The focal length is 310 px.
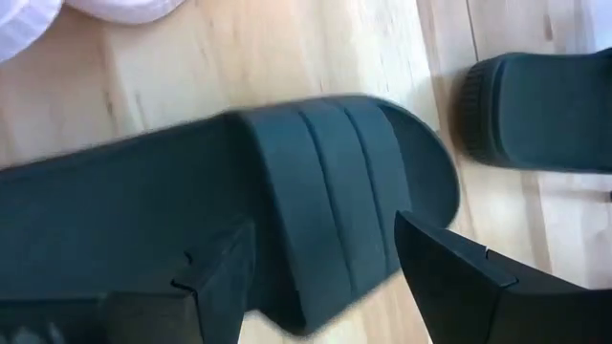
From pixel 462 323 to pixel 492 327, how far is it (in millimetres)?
10

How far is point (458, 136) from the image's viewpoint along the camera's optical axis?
226 millimetres

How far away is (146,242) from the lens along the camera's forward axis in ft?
0.463

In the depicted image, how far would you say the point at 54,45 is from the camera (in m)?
0.137

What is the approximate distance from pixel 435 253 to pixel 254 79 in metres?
0.132

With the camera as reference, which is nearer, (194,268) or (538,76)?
(194,268)

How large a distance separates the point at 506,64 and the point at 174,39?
0.205 meters

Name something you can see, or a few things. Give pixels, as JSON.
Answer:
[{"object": "black slide", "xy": [316, 220]}]

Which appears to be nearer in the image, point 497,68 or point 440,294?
point 440,294

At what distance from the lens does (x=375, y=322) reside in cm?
21.5

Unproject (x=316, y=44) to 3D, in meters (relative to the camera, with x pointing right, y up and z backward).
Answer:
(0.007, 0.075, -0.183)

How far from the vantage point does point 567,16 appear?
10.07 inches

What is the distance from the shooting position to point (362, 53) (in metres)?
0.195

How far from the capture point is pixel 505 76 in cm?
20.4

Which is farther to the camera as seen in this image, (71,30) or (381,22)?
(381,22)

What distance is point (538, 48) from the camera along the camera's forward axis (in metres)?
0.246

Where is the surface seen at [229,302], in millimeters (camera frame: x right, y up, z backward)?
(-19, -33, -77)
